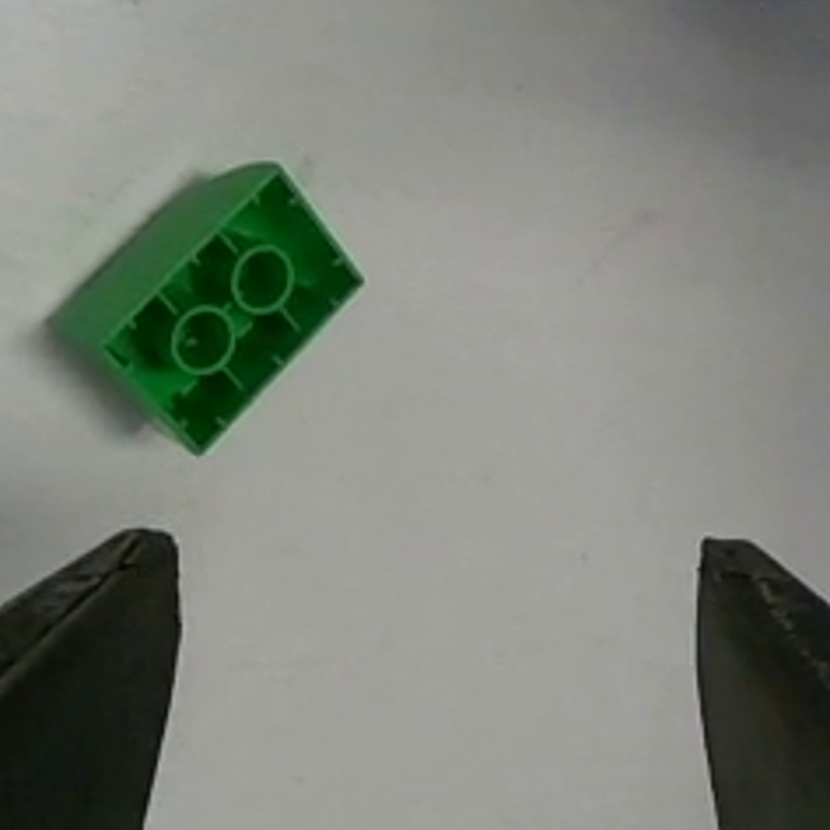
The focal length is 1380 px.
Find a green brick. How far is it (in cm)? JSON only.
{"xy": [208, 306], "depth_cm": 25.3}
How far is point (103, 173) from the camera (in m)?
0.255
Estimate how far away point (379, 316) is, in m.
0.305
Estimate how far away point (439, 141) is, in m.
0.301
